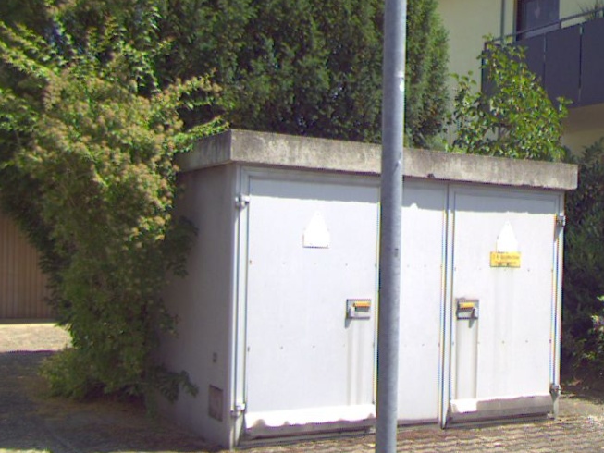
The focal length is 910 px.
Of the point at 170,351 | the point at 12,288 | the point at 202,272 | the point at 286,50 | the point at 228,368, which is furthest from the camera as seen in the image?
the point at 12,288

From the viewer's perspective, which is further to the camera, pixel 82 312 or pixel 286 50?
pixel 286 50

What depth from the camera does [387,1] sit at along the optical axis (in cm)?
317

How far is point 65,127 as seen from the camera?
682 centimetres

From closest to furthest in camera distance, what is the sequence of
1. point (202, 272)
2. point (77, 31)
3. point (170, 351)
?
1. point (202, 272)
2. point (170, 351)
3. point (77, 31)

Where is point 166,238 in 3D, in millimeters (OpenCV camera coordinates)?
(-989, 96, 6990)

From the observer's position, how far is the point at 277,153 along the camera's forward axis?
6292mm

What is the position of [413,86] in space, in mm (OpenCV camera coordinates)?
(1130, -1343, 9071)

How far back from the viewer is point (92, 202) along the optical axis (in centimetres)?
773

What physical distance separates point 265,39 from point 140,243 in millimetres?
2291

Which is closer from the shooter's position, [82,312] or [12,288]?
[82,312]

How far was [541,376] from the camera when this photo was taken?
7.33m

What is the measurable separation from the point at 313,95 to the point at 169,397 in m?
2.76

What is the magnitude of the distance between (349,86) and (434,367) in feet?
8.65

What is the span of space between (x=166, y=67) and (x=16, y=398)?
3051mm

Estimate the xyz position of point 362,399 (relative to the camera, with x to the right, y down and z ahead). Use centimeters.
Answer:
(44, 122, 662)

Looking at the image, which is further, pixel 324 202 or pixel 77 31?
pixel 77 31

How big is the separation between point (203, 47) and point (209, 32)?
0.13m

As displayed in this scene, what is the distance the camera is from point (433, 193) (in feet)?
22.6

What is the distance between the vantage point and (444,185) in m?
6.94

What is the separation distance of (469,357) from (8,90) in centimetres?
435

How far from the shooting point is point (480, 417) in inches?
276

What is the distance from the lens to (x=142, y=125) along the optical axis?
6.84m
